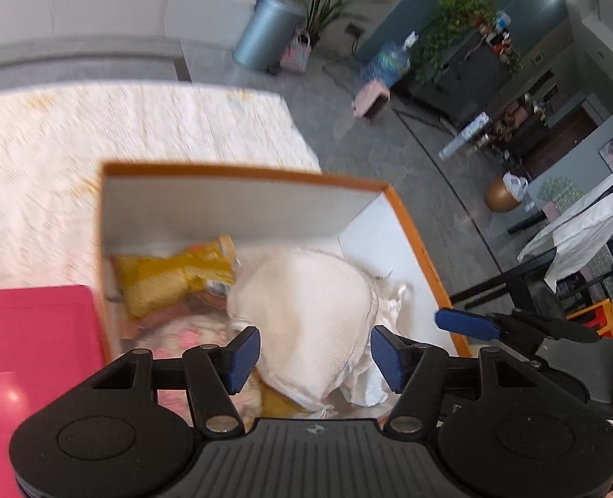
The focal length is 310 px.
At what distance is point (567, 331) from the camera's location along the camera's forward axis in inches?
5.93

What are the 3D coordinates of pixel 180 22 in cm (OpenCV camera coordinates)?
(-61.4, -109.5, 111.6)

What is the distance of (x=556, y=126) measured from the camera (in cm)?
329.7

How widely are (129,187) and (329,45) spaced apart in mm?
2195

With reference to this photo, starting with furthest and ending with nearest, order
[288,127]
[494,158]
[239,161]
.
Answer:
[494,158] > [288,127] > [239,161]

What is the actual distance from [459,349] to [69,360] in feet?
1.016

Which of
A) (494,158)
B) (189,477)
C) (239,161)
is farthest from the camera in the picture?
(494,158)

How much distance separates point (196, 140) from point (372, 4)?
204.6 cm

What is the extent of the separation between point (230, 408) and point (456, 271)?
4.848ft

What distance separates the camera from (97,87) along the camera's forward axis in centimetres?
31.8

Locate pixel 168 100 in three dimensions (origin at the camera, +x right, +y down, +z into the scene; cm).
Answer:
(-19.5, -21.0, 37.4)

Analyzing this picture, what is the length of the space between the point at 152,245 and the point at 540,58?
4.206 meters

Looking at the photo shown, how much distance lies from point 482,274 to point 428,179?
640 mm

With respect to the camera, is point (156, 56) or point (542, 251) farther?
point (156, 56)

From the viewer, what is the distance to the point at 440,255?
134.2cm

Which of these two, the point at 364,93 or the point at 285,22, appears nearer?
the point at 285,22

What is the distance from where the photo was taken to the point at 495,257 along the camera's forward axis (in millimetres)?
1713

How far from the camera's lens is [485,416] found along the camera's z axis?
0.054m

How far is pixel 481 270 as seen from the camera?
4.987 ft

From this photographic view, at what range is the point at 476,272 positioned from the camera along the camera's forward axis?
4.824 feet

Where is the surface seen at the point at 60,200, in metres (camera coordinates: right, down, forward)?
(-0.238, -0.049, 0.229)

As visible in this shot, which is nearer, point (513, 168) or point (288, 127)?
point (288, 127)

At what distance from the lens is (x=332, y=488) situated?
0.145 feet
